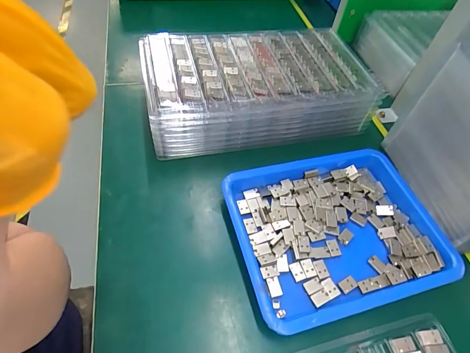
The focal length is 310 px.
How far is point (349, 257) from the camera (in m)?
0.315
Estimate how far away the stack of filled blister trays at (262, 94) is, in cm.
42.7
